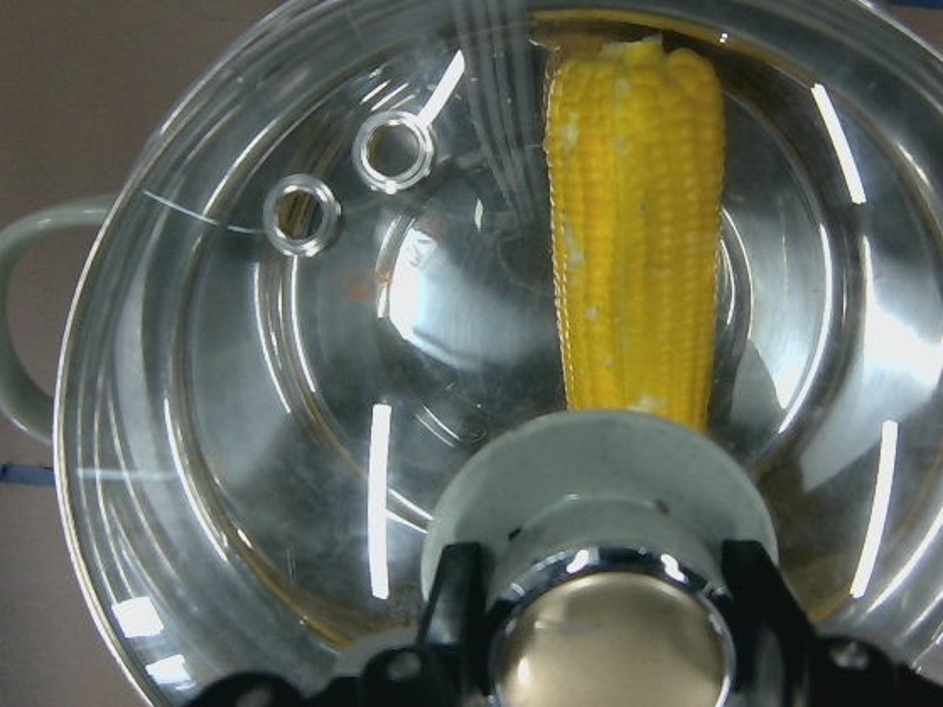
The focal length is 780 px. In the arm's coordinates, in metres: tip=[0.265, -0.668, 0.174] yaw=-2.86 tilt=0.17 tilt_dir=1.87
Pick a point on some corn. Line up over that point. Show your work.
Corn: at (635, 112)
Spot straight below the gripper: (601, 584)
Error right in the picture: about 0.015 m
Error up in the picture: about 0.090 m
Picture right, in the arm's axes = (cos(yaw), sin(yaw)) = (cos(-2.86), sin(-2.86)) = (-0.961, -0.278)
Picture up, in the arm's axes = (-sin(yaw), cos(yaw)) = (0.278, -0.961)
Move = error right * picture right + error up * picture up = 0.015 * (-0.961, -0.278) + 0.090 * (0.278, -0.961) = (0.011, -0.091) m
Goal = tip + move = (0.265, -0.668) + (0.011, -0.091) = (0.276, -0.759) m
Distance to move = sqrt(0.011^2 + (-0.091)^2) = 0.092 m
Lined up before the move (within 0.02 m)? 0.092 >= 0.02, so no
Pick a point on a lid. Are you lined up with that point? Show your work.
Lid: at (312, 318)
Spot straight below the gripper: (601, 584)
Error right in the picture: about -0.089 m
Error up in the picture: about 0.024 m
Picture right, in the arm's axes = (cos(yaw), sin(yaw)) = (cos(-2.86), sin(-2.86)) = (-0.961, -0.278)
Picture up, in the arm's axes = (-sin(yaw), cos(yaw)) = (0.278, -0.961)
Move = error right * picture right + error up * picture up = -0.089 * (-0.961, -0.278) + 0.024 * (0.278, -0.961) = (0.092, 0.002) m
Goal = tip + move = (0.265, -0.668) + (0.092, 0.002) = (0.357, -0.666) m
Distance to move = sqrt(0.092^2 + 0.002^2) = 0.092 m
Lined up (within 0.02 m)? 0.092 >= 0.02, so no
